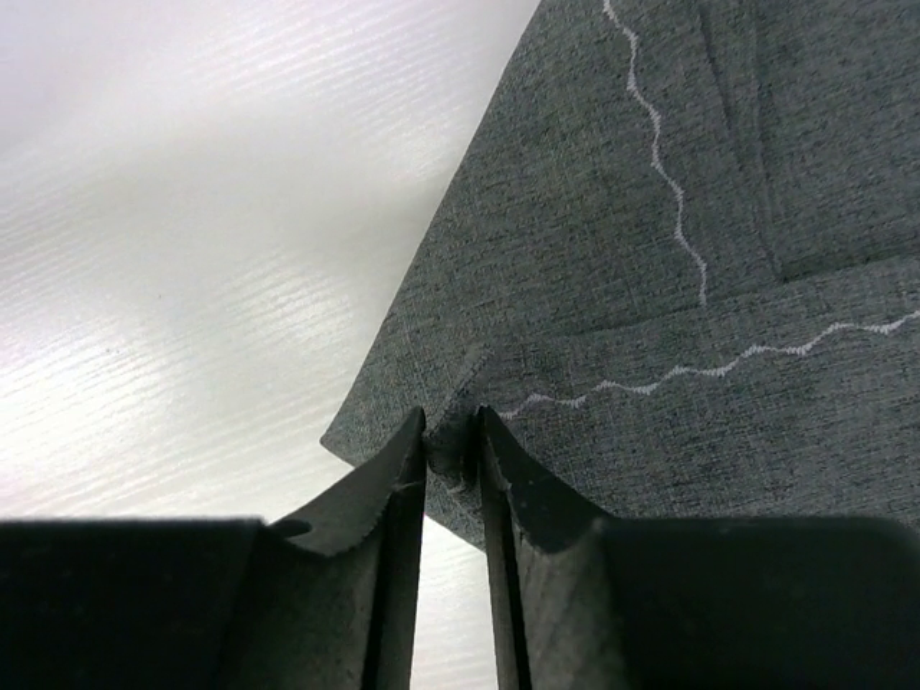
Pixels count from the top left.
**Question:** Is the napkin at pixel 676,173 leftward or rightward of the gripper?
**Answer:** right

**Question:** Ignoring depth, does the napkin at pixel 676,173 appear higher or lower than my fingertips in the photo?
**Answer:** higher

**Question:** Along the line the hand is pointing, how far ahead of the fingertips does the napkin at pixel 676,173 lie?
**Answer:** 6.8 cm

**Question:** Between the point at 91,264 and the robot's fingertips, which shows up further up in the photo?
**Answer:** the point at 91,264

